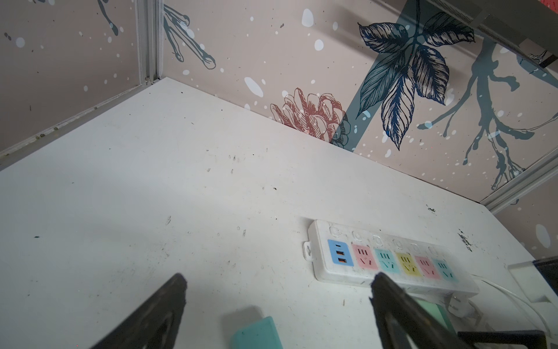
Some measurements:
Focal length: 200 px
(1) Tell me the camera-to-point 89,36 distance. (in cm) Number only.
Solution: 35.7
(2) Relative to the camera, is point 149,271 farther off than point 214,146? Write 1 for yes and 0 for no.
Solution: 0
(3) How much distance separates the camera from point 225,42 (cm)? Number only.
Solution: 50.3
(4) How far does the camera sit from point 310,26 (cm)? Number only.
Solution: 47.9
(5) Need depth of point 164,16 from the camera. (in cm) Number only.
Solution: 47.7
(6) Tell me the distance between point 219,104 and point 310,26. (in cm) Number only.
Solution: 28.9
